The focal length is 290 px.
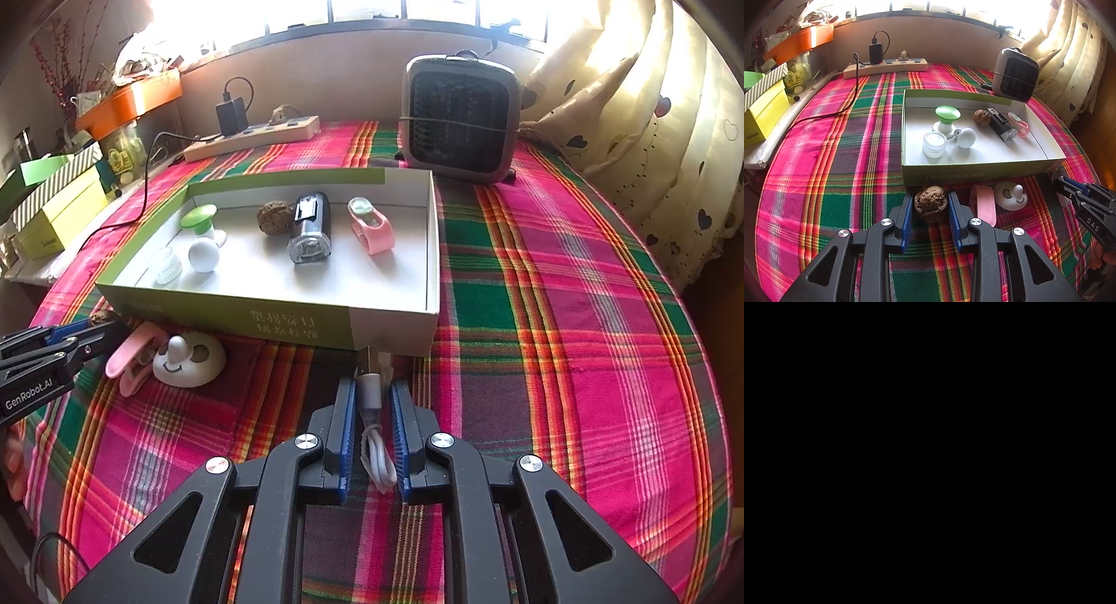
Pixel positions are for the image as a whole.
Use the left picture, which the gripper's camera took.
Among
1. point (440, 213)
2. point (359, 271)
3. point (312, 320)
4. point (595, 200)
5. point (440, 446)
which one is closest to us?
point (440, 446)

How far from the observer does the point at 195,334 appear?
0.14 meters

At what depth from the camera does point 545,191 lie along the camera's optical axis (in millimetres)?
277

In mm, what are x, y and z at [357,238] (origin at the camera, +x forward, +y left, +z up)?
(208, 10, 46)

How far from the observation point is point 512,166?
0.33m

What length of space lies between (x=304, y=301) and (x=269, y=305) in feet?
0.06

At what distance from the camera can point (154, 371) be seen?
121 mm

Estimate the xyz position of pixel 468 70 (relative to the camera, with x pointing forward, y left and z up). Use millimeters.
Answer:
(190, -88, 209)

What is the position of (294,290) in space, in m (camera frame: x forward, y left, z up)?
(0.177, 0.048, 0.007)

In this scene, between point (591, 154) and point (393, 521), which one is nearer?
point (393, 521)

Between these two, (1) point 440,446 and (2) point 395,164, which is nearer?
(1) point 440,446

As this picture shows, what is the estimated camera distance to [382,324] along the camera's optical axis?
126 millimetres

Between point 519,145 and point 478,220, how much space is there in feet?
1.03

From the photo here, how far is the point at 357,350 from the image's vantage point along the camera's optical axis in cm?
14.5

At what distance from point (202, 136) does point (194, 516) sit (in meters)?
0.76

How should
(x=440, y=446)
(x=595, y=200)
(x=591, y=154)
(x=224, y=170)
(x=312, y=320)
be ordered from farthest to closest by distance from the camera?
(x=591, y=154) > (x=224, y=170) > (x=595, y=200) > (x=312, y=320) > (x=440, y=446)

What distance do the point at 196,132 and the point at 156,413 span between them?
68.9 centimetres

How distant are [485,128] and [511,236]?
109mm

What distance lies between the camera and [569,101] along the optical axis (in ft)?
1.02

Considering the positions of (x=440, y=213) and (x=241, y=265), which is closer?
(x=241, y=265)

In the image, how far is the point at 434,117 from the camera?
0.23 meters

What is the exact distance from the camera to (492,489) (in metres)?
0.06

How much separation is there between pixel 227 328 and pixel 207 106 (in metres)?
0.64
